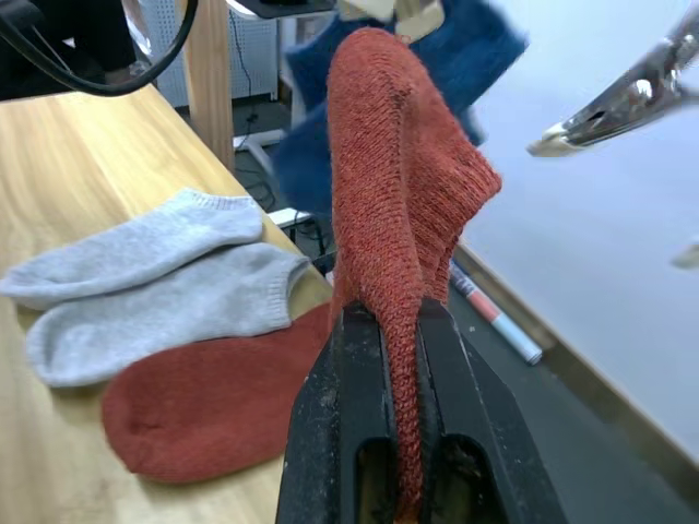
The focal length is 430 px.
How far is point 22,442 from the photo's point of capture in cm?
24.9

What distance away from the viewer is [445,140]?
121 millimetres

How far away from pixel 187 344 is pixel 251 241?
0.112m

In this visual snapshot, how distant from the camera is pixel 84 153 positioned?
1.423 feet

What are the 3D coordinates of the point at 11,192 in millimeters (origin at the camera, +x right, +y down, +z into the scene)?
(-308, -61, 383)

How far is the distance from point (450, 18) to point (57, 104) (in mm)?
493

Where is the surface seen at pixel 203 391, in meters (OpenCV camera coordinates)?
(-0.091, 0.083, 0.266)

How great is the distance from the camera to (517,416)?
0.062m

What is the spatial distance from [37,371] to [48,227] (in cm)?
15.9

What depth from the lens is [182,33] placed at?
0.245 m

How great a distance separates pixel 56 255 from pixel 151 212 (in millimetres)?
84

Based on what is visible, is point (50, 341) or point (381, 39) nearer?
point (381, 39)

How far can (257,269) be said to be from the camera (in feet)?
1.133

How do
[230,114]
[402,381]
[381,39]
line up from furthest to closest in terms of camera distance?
1. [230,114]
2. [381,39]
3. [402,381]

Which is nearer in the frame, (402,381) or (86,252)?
(402,381)

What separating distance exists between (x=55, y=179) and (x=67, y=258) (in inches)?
5.40

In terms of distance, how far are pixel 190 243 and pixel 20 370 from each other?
0.139 meters

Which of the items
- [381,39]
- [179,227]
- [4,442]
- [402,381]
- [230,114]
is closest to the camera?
[402,381]

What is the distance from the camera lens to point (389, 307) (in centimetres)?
7.6

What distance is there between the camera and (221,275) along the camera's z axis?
334 mm

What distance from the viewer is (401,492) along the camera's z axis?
6.1 centimetres

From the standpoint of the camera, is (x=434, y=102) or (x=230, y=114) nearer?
(x=434, y=102)

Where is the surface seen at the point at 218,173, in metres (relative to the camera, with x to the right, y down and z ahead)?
(-0.133, -0.088, 0.434)
